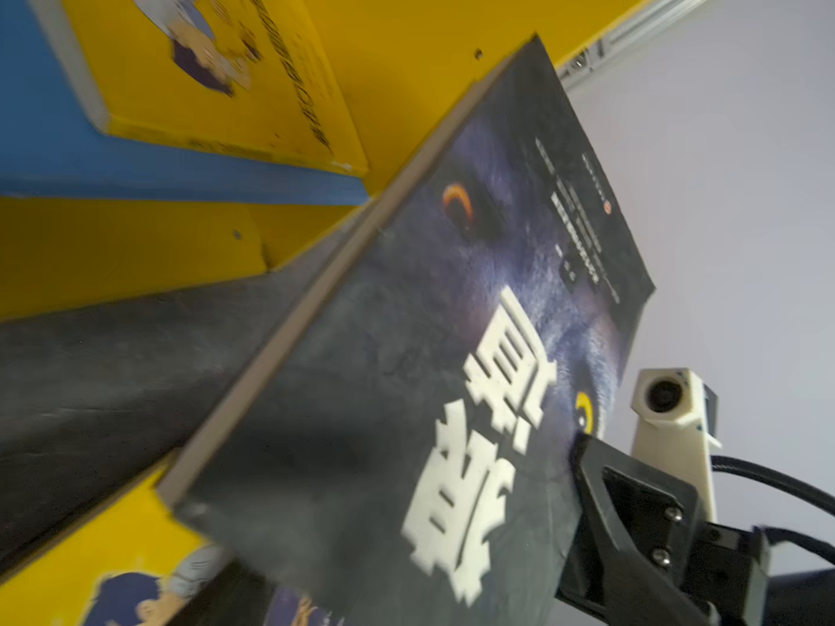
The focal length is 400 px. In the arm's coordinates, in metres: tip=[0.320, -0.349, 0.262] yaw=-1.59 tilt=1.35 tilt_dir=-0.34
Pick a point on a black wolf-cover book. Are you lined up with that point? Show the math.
Black wolf-cover book: at (387, 487)
Spot straight below the gripper: (397, 586)
Gap right in the image ≈ -0.014 m
Gap up in the image ≈ 0.017 m
Image right, in the arm's axes = (cos(yaw), sin(yaw)) = (cos(-1.59), sin(-1.59)) = (-0.019, -1.000)
Image up, in the arm's axes = (-sin(yaw), cos(yaw)) = (1.000, -0.019)
Move = gap right × image right + gap up × image up = -0.014 × (-0.019, -1.000) + 0.017 × (1.000, -0.019) = (0.017, 0.014) m
New position = tip + move = (0.320, -0.349) + (0.017, 0.014) = (0.337, -0.335) m
Distance to move = √(0.017² + 0.014²) = 0.022 m
Lined up (within 0.02 m)? 0.022 ≥ 0.02, so no
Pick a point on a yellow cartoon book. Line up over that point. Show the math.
Yellow cartoon book: at (202, 75)
Spot straight below the gripper: (397, 586)
Gap right in the image ≈ -0.096 m
Gap up in the image ≈ 0.219 m
Image right, in the arm's axes = (cos(yaw), sin(yaw)) = (cos(-1.59), sin(-1.59)) = (-0.019, -1.000)
Image up, in the arm's axes = (-sin(yaw), cos(yaw)) = (1.000, -0.019)
Move = gap right × image right + gap up × image up = -0.096 × (-0.019, -1.000) + 0.219 × (1.000, -0.019) = (0.221, 0.092) m
New position = tip + move = (0.320, -0.349) + (0.221, 0.092) = (0.541, -0.257) m
Distance to move = √(0.221² + 0.092²) = 0.239 m
Lined up already (within 0.02 m)? 0.239 ≥ 0.02, so no
